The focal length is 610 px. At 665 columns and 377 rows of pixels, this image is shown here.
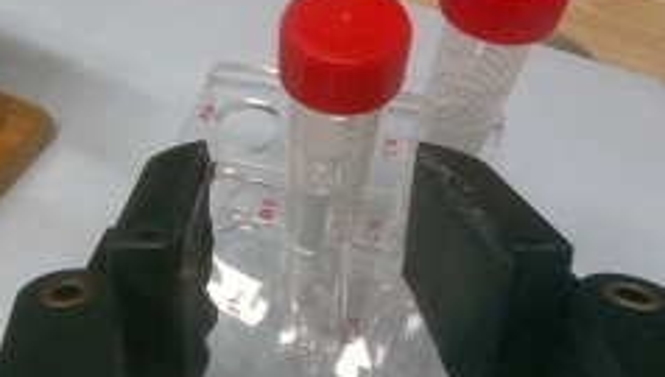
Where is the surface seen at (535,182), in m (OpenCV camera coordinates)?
(0.075, -0.002, 0.240)

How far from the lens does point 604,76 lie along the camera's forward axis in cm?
27.6

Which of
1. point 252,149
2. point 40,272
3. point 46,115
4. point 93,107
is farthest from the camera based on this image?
point 93,107

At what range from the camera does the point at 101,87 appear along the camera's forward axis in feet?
0.843

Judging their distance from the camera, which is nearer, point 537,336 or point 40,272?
point 537,336

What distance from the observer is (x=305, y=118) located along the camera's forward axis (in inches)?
3.89

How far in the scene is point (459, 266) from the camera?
8.8 cm

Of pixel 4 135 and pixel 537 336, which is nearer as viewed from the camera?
pixel 537 336

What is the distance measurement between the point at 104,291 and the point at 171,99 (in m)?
0.198

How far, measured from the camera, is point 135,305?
74 mm

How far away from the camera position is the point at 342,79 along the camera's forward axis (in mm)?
91

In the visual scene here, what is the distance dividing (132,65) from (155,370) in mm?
216

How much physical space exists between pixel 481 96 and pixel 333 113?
3.6 centimetres

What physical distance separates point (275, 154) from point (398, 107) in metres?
0.032

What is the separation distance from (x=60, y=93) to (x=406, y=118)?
172mm

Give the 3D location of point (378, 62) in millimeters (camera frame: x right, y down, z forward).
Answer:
(6, -19, 90)

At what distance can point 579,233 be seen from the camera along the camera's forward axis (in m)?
0.227

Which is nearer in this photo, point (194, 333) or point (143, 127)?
point (194, 333)

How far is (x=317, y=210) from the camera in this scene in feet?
0.333

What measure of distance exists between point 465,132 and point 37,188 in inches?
6.93

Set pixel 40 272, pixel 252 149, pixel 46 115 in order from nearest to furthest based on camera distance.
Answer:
pixel 252 149 → pixel 40 272 → pixel 46 115

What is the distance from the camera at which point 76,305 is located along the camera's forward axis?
65 millimetres

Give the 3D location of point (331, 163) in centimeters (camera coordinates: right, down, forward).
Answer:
(-0.1, -0.4, 9.8)
